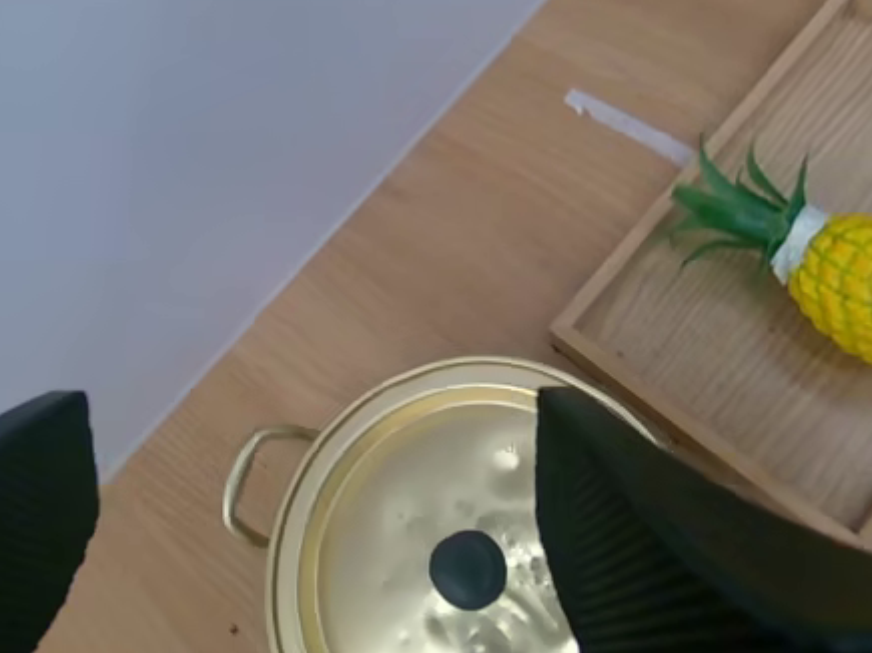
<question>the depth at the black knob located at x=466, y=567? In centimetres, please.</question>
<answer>The black knob located at x=466, y=567 sits about 27.3 cm away.</answer>
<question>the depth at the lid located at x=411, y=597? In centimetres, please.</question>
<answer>The lid located at x=411, y=597 sits about 29.8 cm away.</answer>
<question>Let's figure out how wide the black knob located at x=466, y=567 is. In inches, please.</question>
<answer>Maybe 1.0 in.</answer>
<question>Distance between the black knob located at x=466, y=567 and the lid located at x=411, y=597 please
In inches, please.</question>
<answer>Approximately 1.5 in.</answer>
